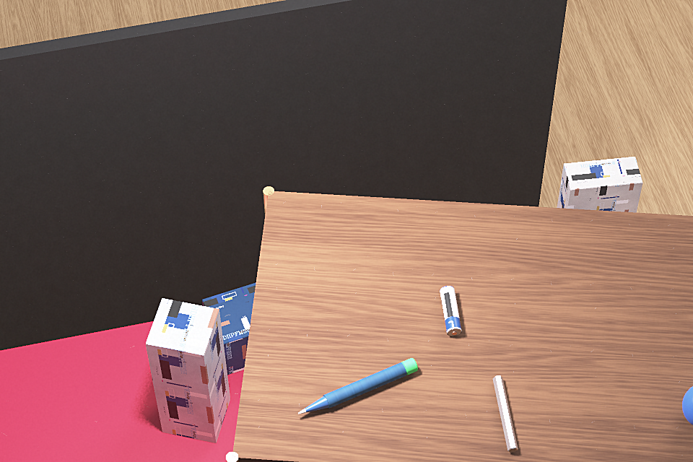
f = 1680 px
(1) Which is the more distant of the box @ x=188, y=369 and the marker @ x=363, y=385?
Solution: The box.
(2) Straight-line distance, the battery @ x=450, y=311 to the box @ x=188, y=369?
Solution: They're about 0.4m apart.
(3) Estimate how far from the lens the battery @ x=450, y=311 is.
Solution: 1.6m, roughly.
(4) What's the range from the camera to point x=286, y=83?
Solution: Approximately 2.3m.
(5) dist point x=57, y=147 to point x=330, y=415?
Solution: I get 0.9m.
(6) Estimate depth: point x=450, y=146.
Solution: Somewhere near 2.5m.
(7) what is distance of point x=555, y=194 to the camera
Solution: Point x=555, y=194 sits about 3.3m away.
